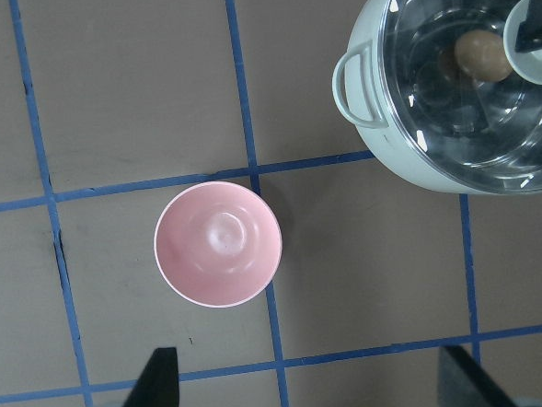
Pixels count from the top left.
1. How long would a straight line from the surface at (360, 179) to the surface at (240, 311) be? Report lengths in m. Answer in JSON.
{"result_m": 0.212}
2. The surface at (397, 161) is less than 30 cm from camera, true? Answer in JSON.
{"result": false}
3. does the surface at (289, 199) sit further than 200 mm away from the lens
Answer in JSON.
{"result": true}
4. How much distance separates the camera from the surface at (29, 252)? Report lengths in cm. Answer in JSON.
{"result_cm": 50.5}
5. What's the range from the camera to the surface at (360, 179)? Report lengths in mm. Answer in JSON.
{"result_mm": 493}
